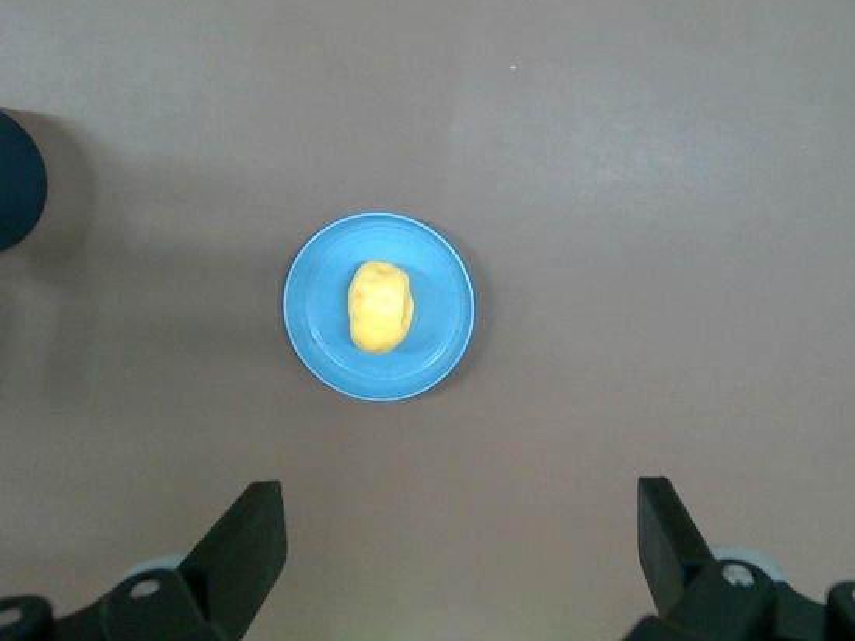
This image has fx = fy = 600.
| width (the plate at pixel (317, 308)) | 19.8 centimetres |
